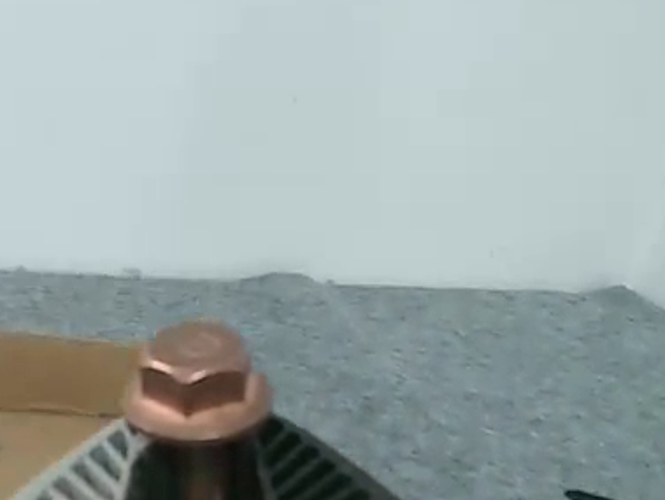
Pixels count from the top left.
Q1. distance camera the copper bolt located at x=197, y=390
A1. 10.3 centimeters

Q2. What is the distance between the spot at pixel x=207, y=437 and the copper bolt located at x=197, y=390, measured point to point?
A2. 0.6 centimeters

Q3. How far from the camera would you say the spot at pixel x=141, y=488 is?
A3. 9.7 centimeters

